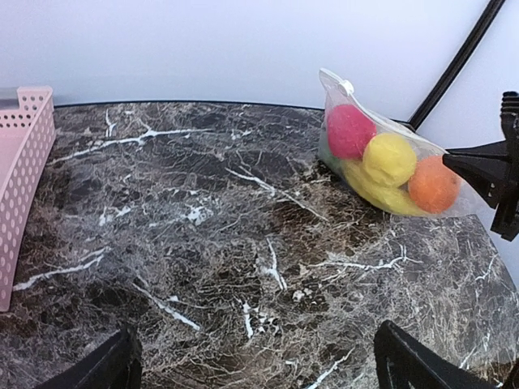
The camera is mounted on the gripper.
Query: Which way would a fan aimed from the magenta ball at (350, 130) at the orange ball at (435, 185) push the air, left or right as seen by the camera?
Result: Right
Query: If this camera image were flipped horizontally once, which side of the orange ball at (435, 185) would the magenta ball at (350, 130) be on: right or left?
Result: Right
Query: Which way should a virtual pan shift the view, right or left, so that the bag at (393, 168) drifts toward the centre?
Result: Right
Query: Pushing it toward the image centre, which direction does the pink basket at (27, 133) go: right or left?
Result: Right
